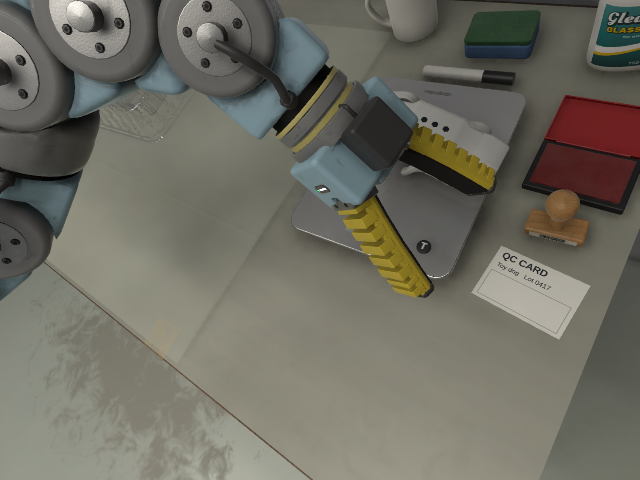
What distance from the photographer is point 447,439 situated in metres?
0.433

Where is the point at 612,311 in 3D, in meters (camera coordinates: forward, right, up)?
(1.086, 0.766, -0.187)

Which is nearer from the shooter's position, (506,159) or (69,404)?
(506,159)

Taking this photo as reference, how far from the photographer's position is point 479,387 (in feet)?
1.456

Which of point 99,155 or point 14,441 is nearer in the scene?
point 99,155

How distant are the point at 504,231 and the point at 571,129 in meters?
0.162

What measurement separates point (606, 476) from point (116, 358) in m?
1.564

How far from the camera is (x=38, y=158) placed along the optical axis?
0.278 meters

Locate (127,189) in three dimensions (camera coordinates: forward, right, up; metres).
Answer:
(0.799, -0.371, 0.097)

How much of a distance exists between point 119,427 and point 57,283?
0.804 meters

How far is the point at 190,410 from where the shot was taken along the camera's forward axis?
1.376 m

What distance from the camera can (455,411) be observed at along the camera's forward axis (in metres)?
0.441

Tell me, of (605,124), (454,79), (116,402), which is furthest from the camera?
(116,402)

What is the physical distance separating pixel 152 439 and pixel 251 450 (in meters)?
0.374

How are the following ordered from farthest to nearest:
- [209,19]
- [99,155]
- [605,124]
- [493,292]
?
[99,155], [605,124], [493,292], [209,19]

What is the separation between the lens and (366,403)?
476mm

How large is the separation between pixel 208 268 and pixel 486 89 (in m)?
0.484

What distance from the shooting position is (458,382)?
0.453 m

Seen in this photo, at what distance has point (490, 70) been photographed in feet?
1.986

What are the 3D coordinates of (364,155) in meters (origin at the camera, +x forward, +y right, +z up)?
(0.268, 0.029, 0.055)

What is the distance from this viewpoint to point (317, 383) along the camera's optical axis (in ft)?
1.659

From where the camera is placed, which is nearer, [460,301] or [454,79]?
[460,301]

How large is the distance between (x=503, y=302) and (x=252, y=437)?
40.97 inches
